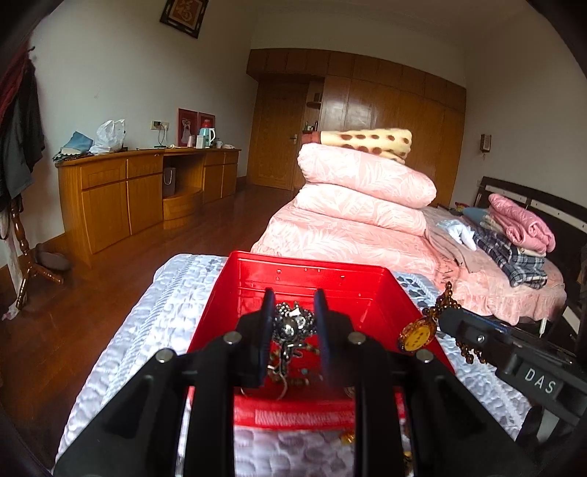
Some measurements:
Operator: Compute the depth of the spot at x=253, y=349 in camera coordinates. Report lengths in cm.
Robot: 7.6 centimetres
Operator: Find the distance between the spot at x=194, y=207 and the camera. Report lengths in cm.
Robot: 200.1 centimetres
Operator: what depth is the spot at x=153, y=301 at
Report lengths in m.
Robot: 0.276 metres
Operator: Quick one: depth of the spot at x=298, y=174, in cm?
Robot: 380.3 centimetres
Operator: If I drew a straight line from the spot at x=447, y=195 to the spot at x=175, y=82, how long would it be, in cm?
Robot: 401.4 centimetres
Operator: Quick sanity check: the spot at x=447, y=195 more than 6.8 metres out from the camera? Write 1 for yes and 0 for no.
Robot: 0
